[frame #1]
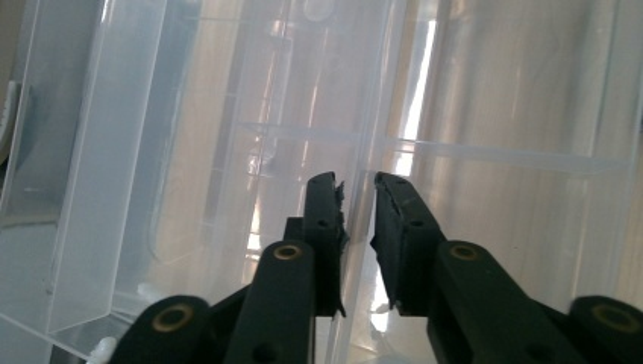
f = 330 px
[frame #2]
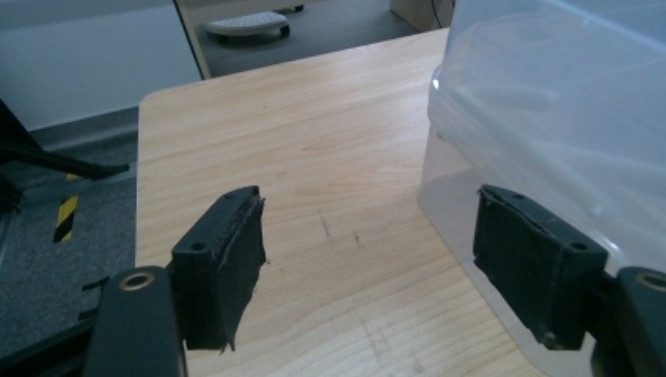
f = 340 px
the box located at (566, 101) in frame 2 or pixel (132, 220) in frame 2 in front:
the box located at (566, 101) in frame 2
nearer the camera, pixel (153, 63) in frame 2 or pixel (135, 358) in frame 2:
pixel (135, 358) in frame 2
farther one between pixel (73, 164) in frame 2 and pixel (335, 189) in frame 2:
pixel (73, 164) in frame 2
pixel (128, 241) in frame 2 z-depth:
100.3 centimetres
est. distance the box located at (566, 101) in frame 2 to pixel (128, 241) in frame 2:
113.1 centimetres
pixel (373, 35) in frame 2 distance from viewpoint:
180.4 centimetres
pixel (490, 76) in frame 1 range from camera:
20.3 centimetres
